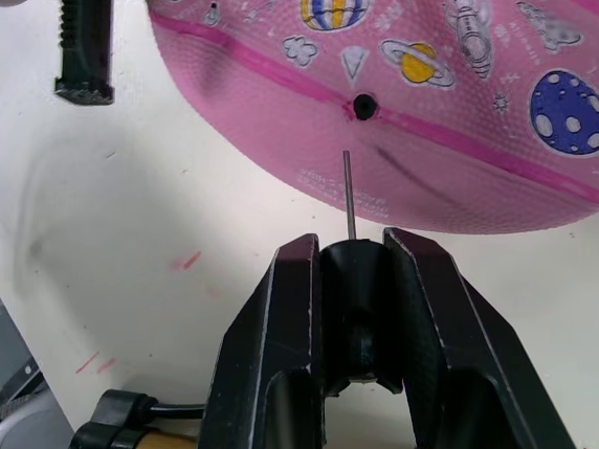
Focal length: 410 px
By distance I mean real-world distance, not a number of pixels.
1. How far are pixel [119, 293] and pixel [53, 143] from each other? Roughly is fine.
Estimated: 13 cm.
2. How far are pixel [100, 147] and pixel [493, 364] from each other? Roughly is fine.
Estimated: 30 cm.
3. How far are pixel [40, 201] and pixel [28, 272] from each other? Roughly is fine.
Estimated: 5 cm.
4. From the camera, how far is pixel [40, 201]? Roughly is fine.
About 31 cm from the camera.
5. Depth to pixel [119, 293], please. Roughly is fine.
It's about 27 cm away.
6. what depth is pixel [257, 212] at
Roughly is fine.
That's 24 cm.
